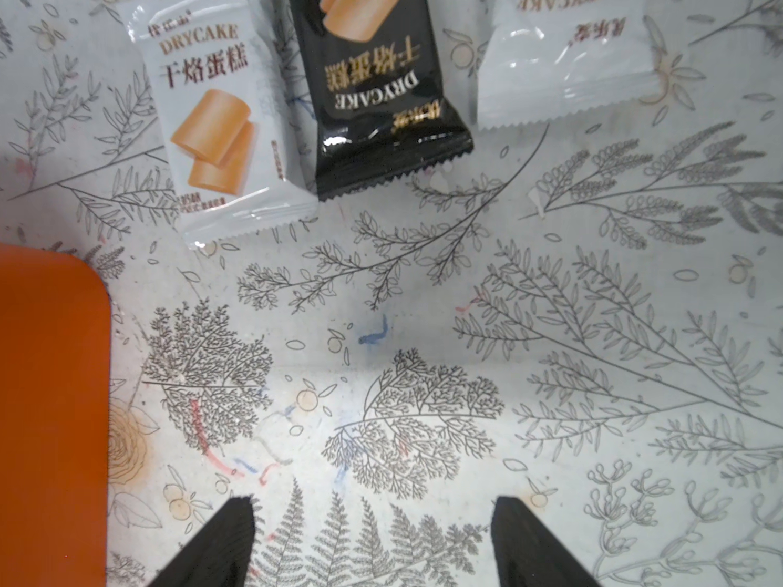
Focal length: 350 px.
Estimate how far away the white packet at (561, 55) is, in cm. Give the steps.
Actual size ~ 5.1 cm
Endpoints: (481, 65), (650, 45)
Apparent size = sqrt((650 - 481)**2 + (65 - 45)**2) = 170 px
Depth = focal length * actual size / apparent size = 350 * 5.1 / 170 = 10.5 cm
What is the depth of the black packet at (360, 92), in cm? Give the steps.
Actual size ~ 4.2 cm
Endpoints: (312, 99), (442, 81)
Apparent size = sqrt((442 - 312)**2 + (99 - 81)**2) = 131 px
Depth = focal length * actual size / apparent size = 350 * 4.2 / 131 = 11.2 cm
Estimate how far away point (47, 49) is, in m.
0.143
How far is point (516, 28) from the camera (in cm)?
11.0
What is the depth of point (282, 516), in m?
0.158
